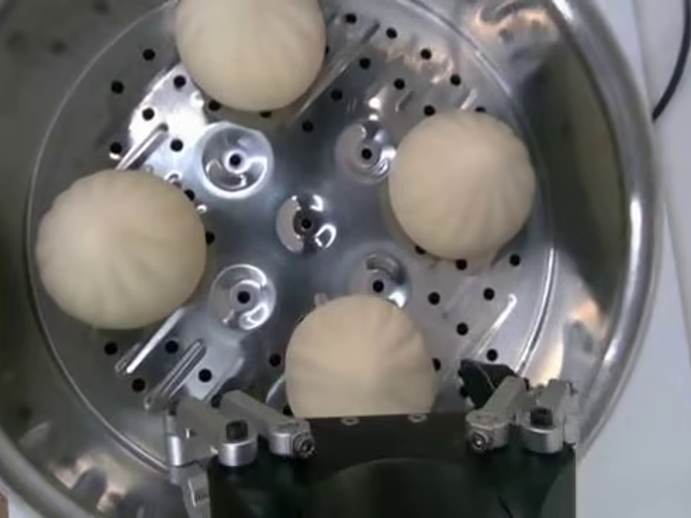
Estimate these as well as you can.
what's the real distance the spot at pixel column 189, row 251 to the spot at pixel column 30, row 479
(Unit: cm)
11.2 centimetres
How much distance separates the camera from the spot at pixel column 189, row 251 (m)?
0.228 metres
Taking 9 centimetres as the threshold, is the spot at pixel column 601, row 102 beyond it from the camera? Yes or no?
Yes
